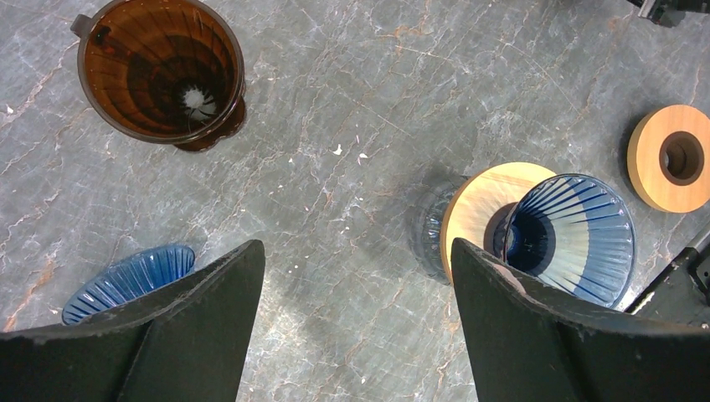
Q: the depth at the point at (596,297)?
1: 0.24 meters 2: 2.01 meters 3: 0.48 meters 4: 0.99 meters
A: 1
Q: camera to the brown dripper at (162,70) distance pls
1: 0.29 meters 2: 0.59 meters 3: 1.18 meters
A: 1
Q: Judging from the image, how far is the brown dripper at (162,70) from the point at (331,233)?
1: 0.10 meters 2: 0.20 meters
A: 2
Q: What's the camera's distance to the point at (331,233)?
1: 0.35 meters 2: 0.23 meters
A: 1
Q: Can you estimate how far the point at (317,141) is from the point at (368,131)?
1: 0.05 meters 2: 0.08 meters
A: 1
